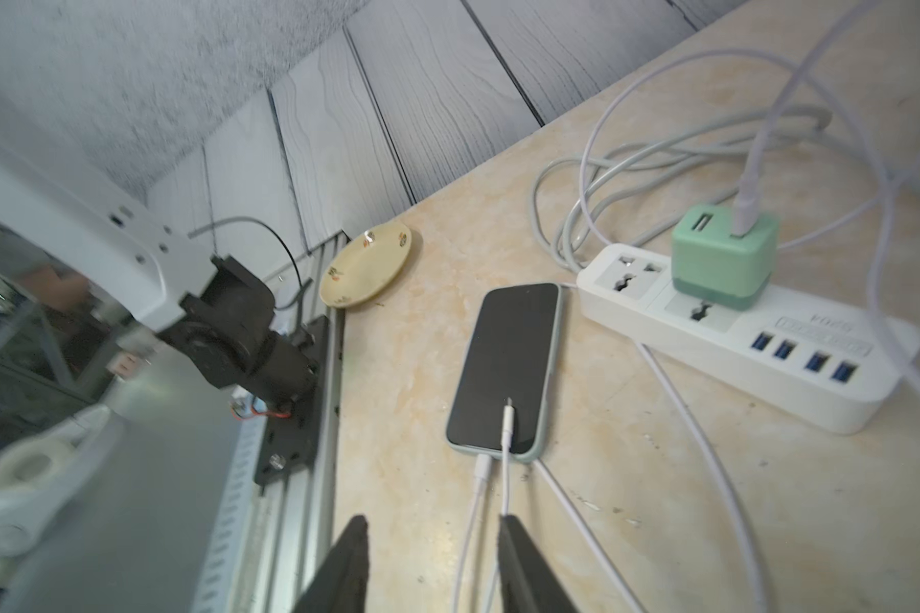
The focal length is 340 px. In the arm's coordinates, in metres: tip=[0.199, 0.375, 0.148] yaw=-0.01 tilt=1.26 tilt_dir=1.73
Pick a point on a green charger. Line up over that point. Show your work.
Green charger: pixel (722, 266)
Going straight down, the gripper lands at: (551, 594)
Offset right in the picture: about 0.126 m
Offset up in the picture: about 0.111 m
Picture right, in the arm's axes = (cos(yaw), sin(yaw)) = (cos(-0.01), sin(-0.01)) = (1.000, -0.010)
Picture up, in the arm's axes = (-sin(yaw), cos(yaw)) = (0.010, 1.000)
Move = offset right * picture right + offset up * picture up = 0.126 * (1.000, -0.010) + 0.111 * (0.010, 1.000) = (0.127, 0.110) m
New position = tip + move = (0.199, 0.375) + (0.127, 0.110) = (0.326, 0.485) m
Distance to move = sqrt(0.127^2 + 0.110^2) = 0.168 m
Lined up before the move (within 0.02 m)? 0.168 >= 0.02, so no
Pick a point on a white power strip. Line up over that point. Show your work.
White power strip: pixel (797, 352)
Going straight down, the gripper lands at: (551, 594)
Offset right in the picture: about 0.143 m
Offset up in the picture: about 0.078 m
Picture right, in the arm's axes = (cos(yaw), sin(yaw)) = (cos(-0.01), sin(-0.01)) = (1.000, -0.010)
Picture up, in the arm's axes = (-sin(yaw), cos(yaw)) = (0.010, 1.000)
Move = offset right * picture right + offset up * picture up = 0.143 * (1.000, -0.010) + 0.078 * (0.010, 1.000) = (0.144, 0.077) m
New position = tip + move = (0.199, 0.375) + (0.144, 0.077) = (0.343, 0.452) m
Distance to move = sqrt(0.144^2 + 0.077^2) = 0.163 m
Lined up before the move (within 0.02 m)? 0.163 >= 0.02, so no
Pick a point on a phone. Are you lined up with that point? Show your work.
Phone: pixel (511, 354)
Going straight down, the gripper lands at: (551, 594)
Offset right in the picture: about 0.003 m
Offset up in the picture: about 0.139 m
Picture right, in the arm's axes = (cos(yaw), sin(yaw)) = (cos(-0.01), sin(-0.01)) = (1.000, -0.010)
Picture up, in the arm's axes = (-sin(yaw), cos(yaw)) = (0.010, 1.000)
Move = offset right * picture right + offset up * picture up = 0.003 * (1.000, -0.010) + 0.139 * (0.010, 1.000) = (0.004, 0.139) m
New position = tip + move = (0.199, 0.375) + (0.004, 0.139) = (0.203, 0.514) m
Distance to move = sqrt(0.004^2 + 0.139^2) = 0.139 m
Lined up (within 0.02 m)? 0.139 >= 0.02, so no
